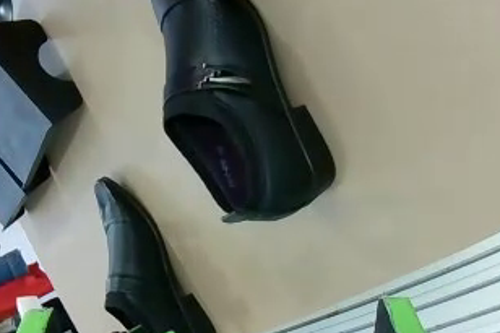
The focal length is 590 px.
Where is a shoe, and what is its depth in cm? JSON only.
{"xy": [258, 151], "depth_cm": 45.5}
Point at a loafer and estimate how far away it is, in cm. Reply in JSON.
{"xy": [146, 298], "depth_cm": 71.1}
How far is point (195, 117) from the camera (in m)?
0.485
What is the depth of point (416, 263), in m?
0.459
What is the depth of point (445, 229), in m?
0.427
